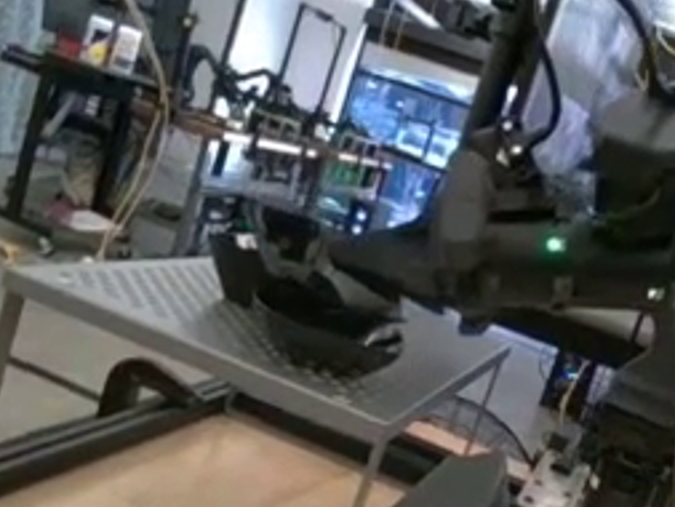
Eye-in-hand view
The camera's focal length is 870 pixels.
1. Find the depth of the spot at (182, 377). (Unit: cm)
approx. 79.4 centimetres
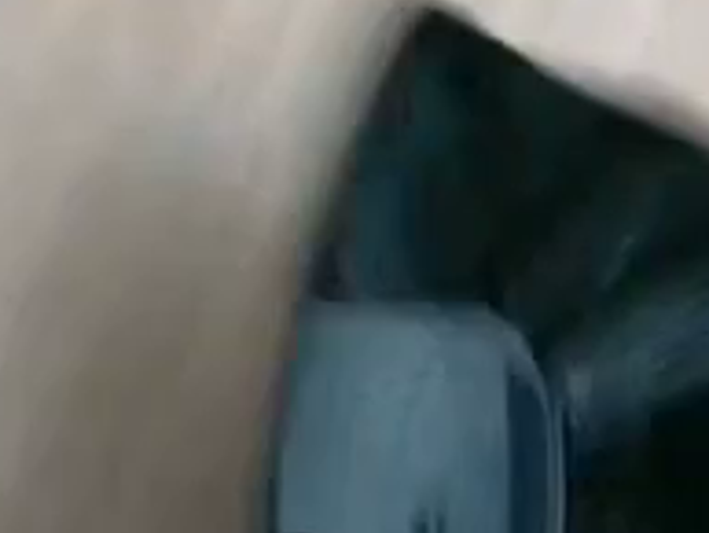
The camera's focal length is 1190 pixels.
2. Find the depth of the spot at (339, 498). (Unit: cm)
approx. 12.8 centimetres
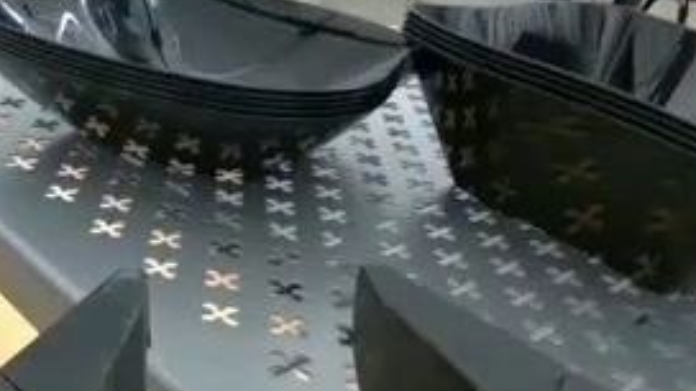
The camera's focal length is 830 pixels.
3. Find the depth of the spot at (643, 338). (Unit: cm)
approx. 16.1 centimetres
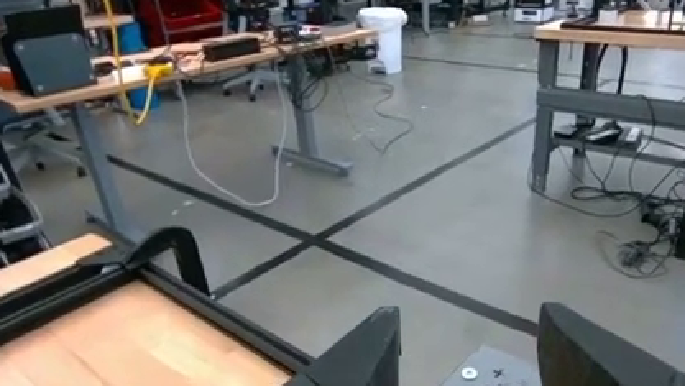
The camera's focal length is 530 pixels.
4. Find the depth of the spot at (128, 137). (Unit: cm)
approx. 448.3 centimetres
